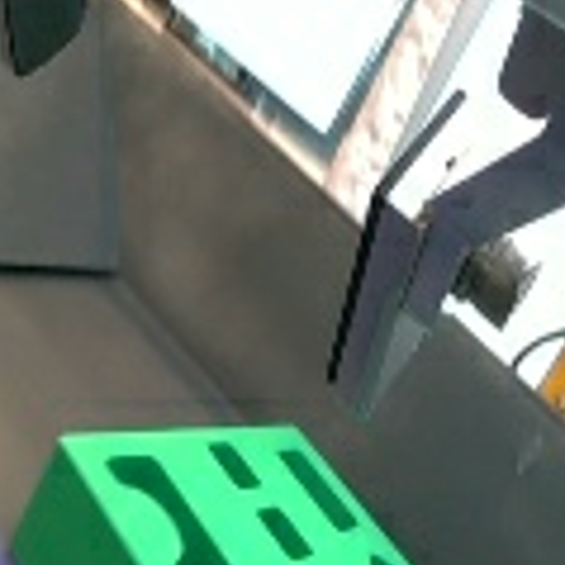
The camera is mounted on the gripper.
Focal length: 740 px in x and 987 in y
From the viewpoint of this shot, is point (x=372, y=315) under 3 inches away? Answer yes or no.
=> no
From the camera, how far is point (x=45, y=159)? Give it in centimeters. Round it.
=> It's about 55 centimeters away.
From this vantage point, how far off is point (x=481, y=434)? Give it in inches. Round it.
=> That's 22 inches.
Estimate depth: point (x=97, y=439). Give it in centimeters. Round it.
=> Approximately 32 centimeters.
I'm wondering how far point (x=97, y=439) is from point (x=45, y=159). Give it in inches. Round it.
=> I get 11 inches.
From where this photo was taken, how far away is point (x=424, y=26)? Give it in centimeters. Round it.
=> Estimated at 247 centimeters.
